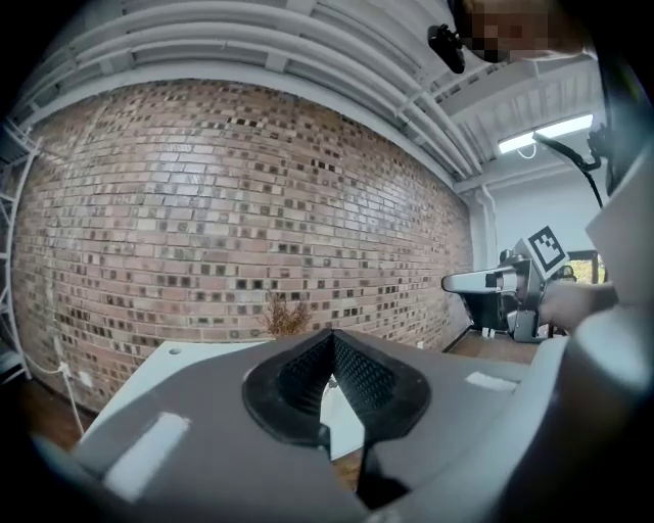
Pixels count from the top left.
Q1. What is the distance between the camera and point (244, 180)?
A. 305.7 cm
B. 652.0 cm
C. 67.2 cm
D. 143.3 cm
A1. C

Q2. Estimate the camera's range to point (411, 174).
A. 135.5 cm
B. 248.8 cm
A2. A

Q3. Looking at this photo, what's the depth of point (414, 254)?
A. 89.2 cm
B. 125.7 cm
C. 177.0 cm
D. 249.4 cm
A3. B

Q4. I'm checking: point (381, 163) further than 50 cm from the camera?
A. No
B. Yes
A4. B

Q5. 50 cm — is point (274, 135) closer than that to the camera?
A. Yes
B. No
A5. B

